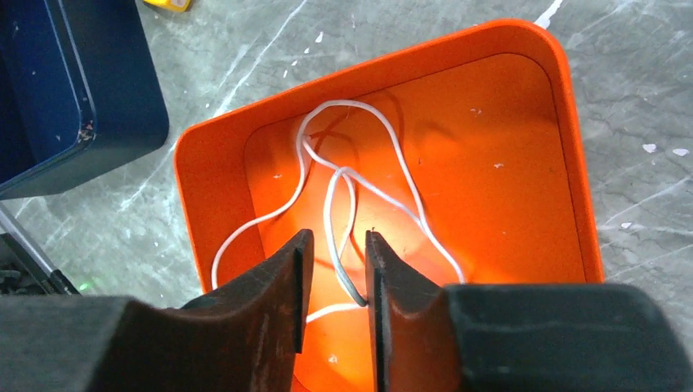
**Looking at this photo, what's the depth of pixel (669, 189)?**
15.2 centimeters, roughly.

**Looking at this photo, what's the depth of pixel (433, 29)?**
18.1 centimeters, roughly.

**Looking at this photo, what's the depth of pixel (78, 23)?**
21.9 centimeters, roughly.

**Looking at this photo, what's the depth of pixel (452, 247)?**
19.0 centimeters, roughly.

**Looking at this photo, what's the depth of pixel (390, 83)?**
18.0 centimeters, roughly.

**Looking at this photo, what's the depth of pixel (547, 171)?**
16.7 centimeters, roughly.

